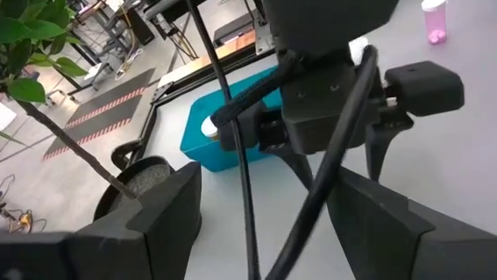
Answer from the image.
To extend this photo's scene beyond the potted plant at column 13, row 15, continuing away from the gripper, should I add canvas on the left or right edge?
Left
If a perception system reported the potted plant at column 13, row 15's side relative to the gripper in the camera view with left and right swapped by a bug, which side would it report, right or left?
Right
